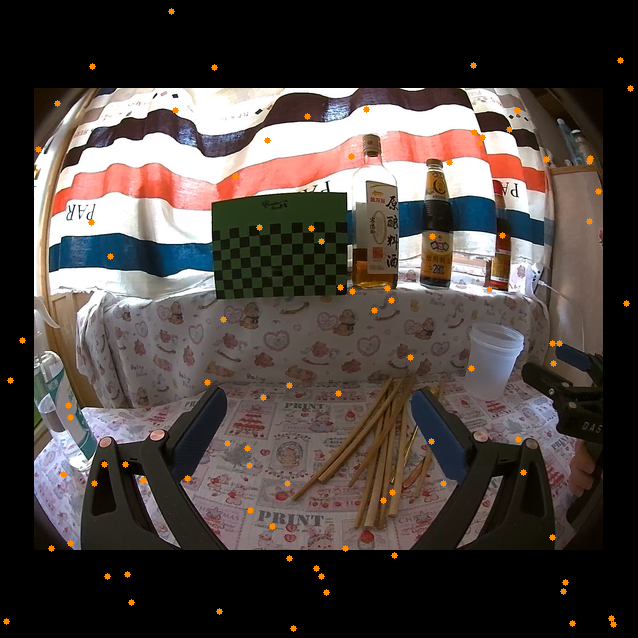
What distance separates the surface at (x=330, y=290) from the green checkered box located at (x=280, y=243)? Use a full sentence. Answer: In the real scene, the surface at (x=330, y=290) and the green checkered box located at (x=280, y=243) are separated by 8.6 cm, point to point.
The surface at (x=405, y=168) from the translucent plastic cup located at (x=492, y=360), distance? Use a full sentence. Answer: A string stretched from the surface at (x=405, y=168) to the translucent plastic cup located at (x=492, y=360) would measure 34.4 cm.
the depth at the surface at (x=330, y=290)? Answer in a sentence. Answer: The distance between the camera and the surface at (x=330, y=290) comes out to 27.5 cm.
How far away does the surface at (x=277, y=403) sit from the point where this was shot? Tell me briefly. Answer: The camera depth at the surface at (x=277, y=403) is 29.1 cm.
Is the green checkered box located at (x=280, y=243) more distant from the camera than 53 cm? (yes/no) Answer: no
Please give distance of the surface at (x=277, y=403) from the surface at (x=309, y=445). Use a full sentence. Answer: Measured point to point, the surface at (x=277, y=403) and the surface at (x=309, y=445) are 9.2 cm apart.
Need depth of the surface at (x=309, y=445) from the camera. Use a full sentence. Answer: In camera coordinates, the surface at (x=309, y=445) has a depth of 21.5 cm.
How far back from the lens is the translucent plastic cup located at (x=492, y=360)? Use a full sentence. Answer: From where the picture was taken, the translucent plastic cup located at (x=492, y=360) is about 23.4 cm away.
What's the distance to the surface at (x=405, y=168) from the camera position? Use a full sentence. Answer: The picture puts the surface at (x=405, y=168) at a depth of 28.9 cm.
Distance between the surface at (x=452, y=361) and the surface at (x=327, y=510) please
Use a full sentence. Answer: Between the surface at (x=452, y=361) and the surface at (x=327, y=510), the distance is 32.6 cm.
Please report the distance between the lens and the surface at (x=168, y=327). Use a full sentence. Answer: Relative to the camera, the surface at (x=168, y=327) sits at a depth of 30.3 cm.
